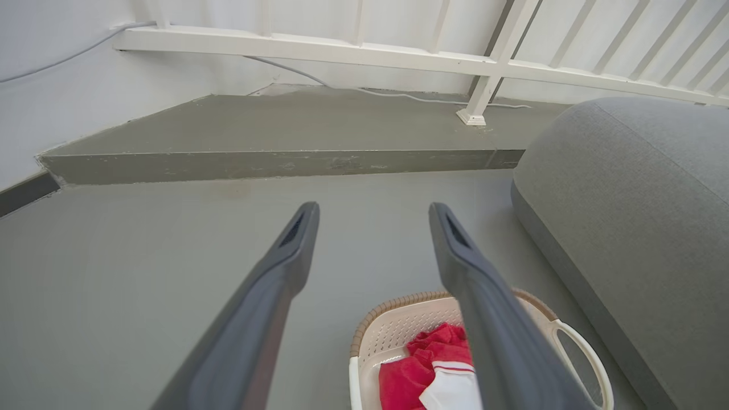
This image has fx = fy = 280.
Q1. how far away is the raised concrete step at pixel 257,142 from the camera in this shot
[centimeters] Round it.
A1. 60

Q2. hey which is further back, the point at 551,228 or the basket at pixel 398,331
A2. point at 551,228

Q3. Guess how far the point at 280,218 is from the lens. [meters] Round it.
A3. 0.56

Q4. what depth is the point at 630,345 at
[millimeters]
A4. 390

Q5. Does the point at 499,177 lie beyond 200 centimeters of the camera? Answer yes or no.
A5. no

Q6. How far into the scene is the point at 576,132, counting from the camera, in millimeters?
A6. 472

